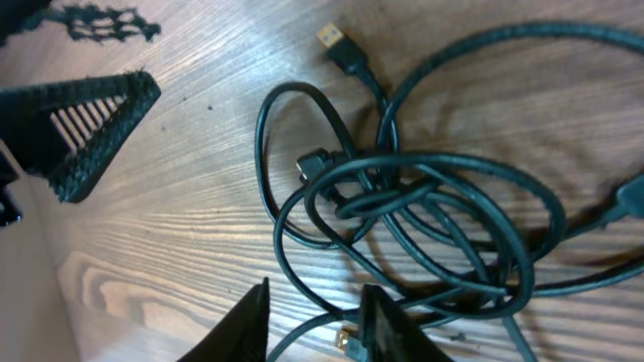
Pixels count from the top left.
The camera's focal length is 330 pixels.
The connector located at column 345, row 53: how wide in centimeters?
roughly 1.5 cm
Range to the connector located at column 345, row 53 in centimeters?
roughly 17.8 cm
